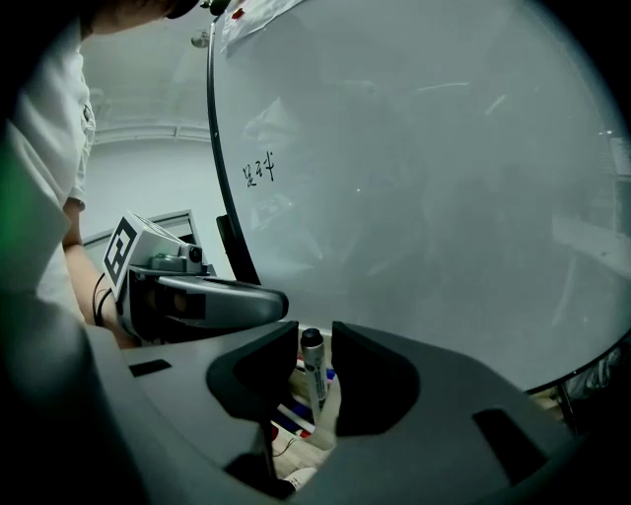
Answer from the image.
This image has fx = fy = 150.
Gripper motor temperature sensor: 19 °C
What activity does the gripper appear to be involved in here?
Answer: It seems to be picking up or holding a marker near a whiteboard, perhaps to write on it.
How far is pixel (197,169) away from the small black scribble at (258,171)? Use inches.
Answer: Looks like 98.8 in.
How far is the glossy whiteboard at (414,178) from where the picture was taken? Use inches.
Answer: 3.1 in or so.
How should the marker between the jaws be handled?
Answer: Grip it gently but firmly around its barrel so it doesn't slip or tilt.
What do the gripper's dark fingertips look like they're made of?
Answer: They look like they're made of black rubber or plastic.
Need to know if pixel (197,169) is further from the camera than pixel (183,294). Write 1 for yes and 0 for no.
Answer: 1
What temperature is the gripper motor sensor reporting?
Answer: The gripper motor sensor is reporting 19 °C.
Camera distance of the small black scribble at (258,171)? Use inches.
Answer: 5.4 in or so.
